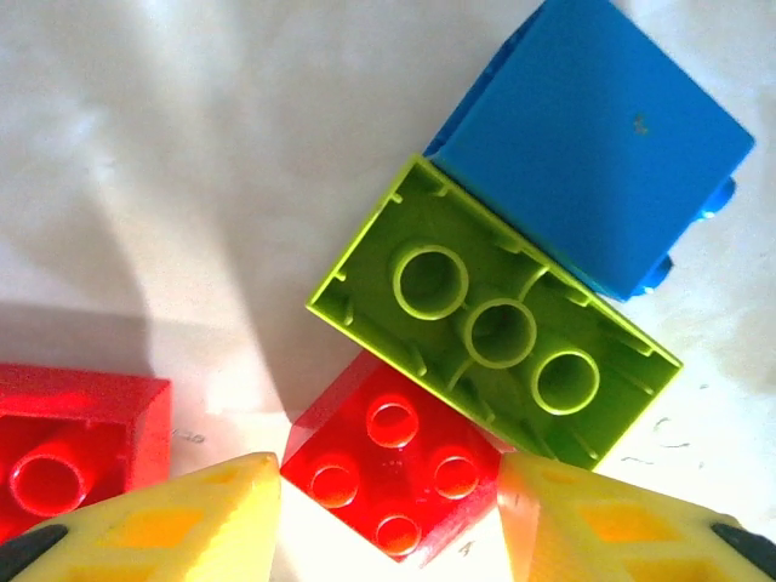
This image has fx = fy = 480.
One person says the blue brick seen at 594,146 is left of the small red studded plastic brick seen at 394,455 in the camera view; another says right. Which word did the correct person use: right or left?
right
If you index the photo as a matrix with rows counted from the top, does the small red studded plastic brick seen at 394,455 sit in an earlier row than the lime green brick seen at 491,329?
no
If something were placed exactly halfway between the blue brick seen at 594,146 and the small red studded plastic brick seen at 394,455, would it appear to the left of the blue brick seen at 594,146?
yes
Suppose you tipped the photo onto its side so its top edge faced right. Which of the blue brick seen at 594,146 or the small red studded plastic brick seen at 394,455 would sit nearer the right edge?
the blue brick
